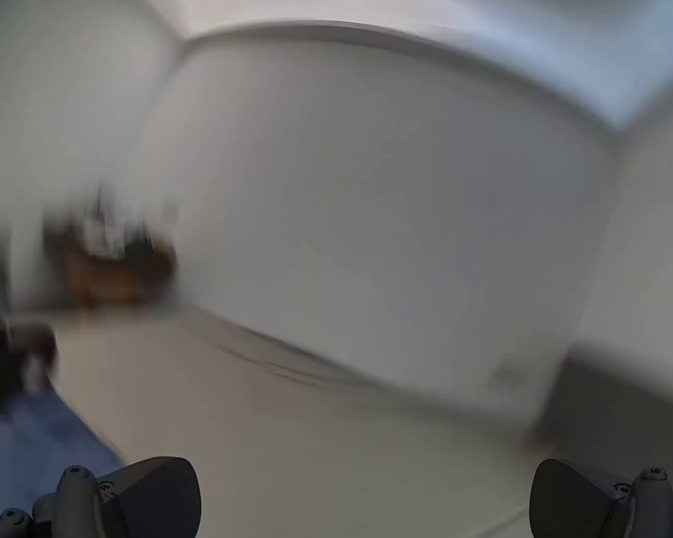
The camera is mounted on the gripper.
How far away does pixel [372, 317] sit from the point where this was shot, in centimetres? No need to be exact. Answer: 143 centimetres
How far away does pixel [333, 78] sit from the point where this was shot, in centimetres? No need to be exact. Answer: 157 centimetres
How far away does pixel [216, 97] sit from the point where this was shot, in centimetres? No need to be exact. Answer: 181 centimetres
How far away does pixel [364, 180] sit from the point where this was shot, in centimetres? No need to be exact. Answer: 148 centimetres
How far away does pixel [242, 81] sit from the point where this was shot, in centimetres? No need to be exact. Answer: 176 centimetres
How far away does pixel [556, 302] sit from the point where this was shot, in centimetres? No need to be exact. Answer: 116 centimetres
